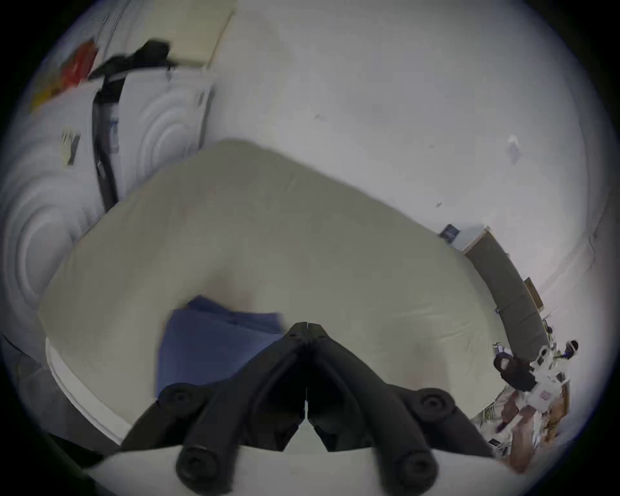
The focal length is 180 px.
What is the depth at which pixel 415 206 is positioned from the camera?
108.9 cm

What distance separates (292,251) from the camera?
45.6cm

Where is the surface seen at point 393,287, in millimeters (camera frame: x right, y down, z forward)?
(257, 120, 521)

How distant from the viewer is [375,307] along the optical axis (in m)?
0.44

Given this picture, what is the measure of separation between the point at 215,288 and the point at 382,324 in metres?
0.39

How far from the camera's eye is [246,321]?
0.964 ft

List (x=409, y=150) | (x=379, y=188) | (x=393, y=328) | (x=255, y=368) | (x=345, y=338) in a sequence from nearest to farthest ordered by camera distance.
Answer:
(x=255, y=368) → (x=345, y=338) → (x=393, y=328) → (x=409, y=150) → (x=379, y=188)

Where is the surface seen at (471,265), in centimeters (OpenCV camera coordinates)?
(140.9, 14.5, 119.2)

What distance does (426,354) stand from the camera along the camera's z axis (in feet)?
1.26

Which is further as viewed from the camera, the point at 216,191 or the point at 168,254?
the point at 216,191

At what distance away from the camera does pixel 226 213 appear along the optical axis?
44.9 cm

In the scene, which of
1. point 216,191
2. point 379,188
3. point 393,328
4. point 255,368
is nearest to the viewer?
point 255,368

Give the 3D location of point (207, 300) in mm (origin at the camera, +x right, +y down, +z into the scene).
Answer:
(-184, 92, 286)

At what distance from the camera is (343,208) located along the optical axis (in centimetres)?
74.9

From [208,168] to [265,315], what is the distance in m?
0.56

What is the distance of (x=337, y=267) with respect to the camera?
1.580 ft

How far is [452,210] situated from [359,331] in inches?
49.25

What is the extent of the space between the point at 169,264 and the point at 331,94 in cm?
98.7

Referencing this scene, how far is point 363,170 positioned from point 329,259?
0.73 metres

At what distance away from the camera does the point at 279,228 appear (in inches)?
19.47

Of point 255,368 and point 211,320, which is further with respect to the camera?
point 211,320

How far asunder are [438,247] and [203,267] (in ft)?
4.13

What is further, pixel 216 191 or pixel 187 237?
pixel 216 191
